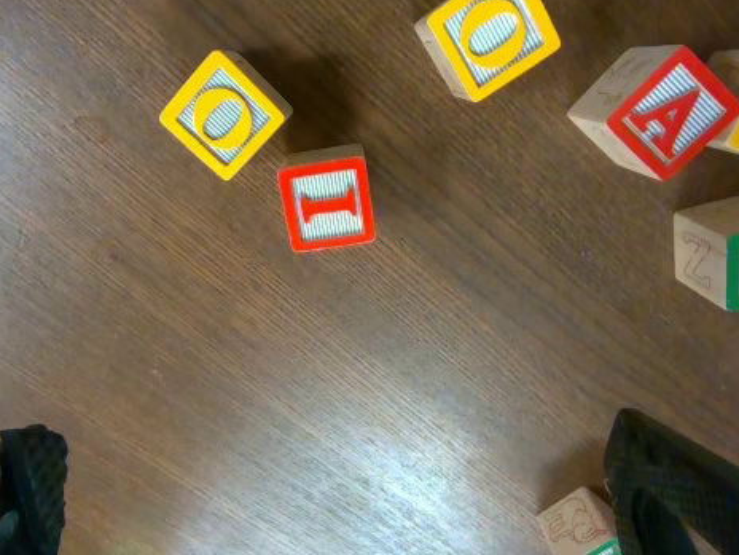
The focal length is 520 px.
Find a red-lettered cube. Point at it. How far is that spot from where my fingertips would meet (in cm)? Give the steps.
Where the fingertips would meet: pixel (314, 452), depth ~ 9.5 cm
Red-lettered cube: pixel (324, 174), depth ~ 17.1 cm
Ahead = object depth - fingertip depth = 17.1 - 9.5 = 7.6 cm
Right of the fingertips ~ 0.2 cm
Down from the fingertips ~ -6.5 cm
Total distance = sqrt(ahead**2 + right**2 + down**2) = sqrt(7.6**2 + 0.2**2 + (-6.5)**2) = 10.0 cm
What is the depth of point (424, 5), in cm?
17.8
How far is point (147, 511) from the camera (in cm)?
27.2
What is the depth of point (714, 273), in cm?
18.2
